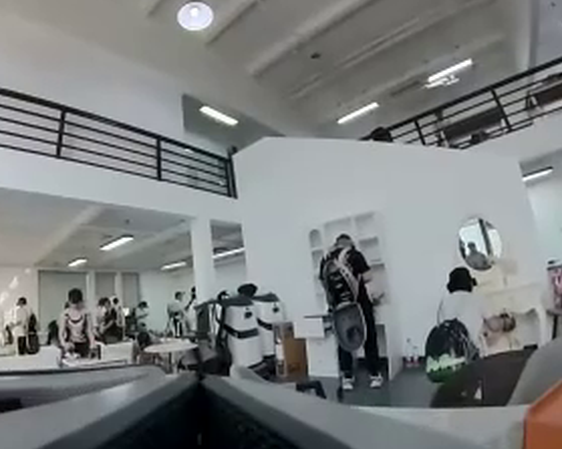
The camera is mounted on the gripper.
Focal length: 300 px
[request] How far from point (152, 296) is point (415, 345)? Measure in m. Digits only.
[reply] 6.215
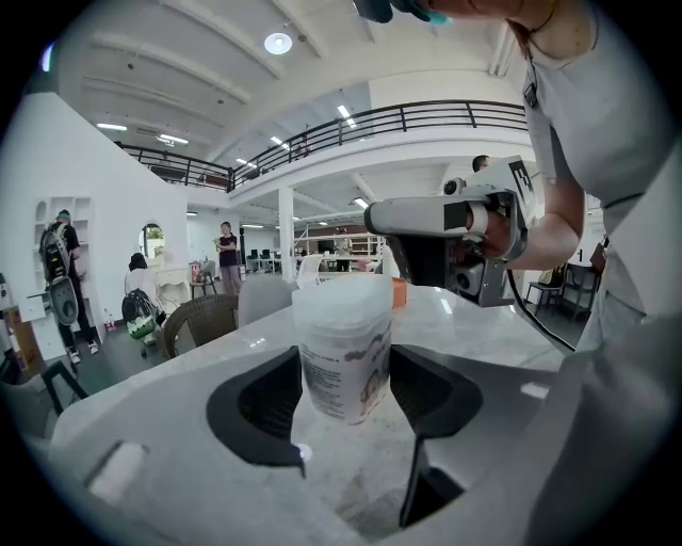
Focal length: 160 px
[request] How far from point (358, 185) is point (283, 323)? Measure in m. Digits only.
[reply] 3.834
